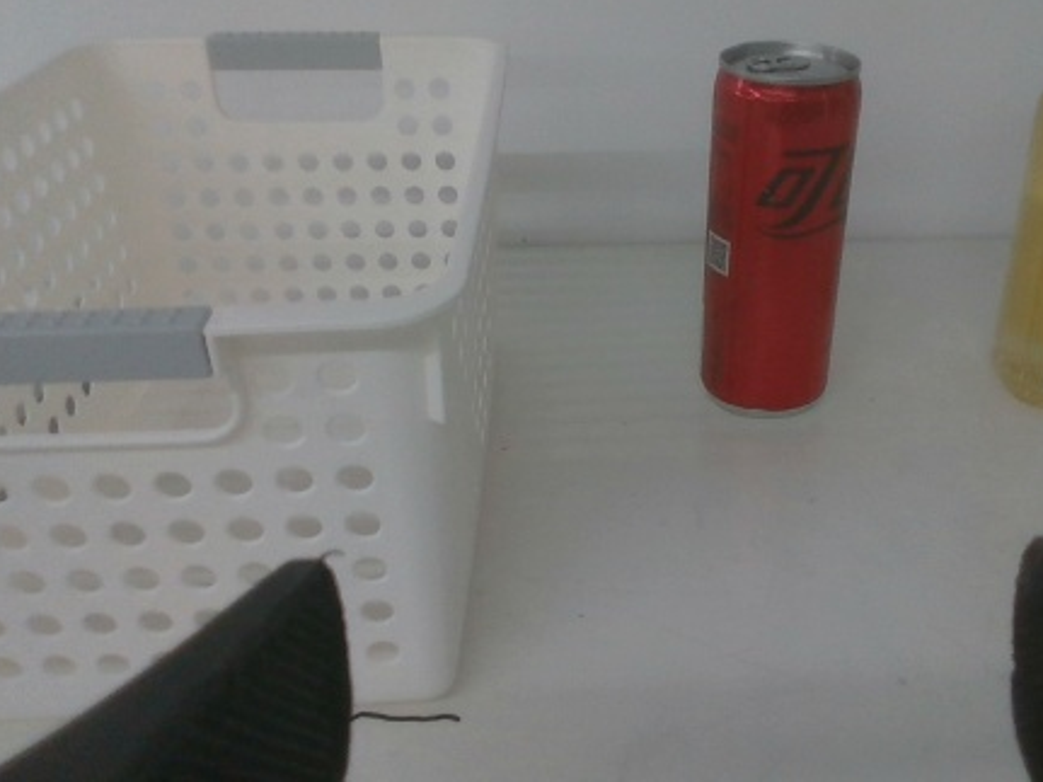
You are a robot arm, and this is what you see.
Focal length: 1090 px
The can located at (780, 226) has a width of 0.05 m.
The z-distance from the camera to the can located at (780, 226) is 0.41 m.
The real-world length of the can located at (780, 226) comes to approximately 0.15 m.
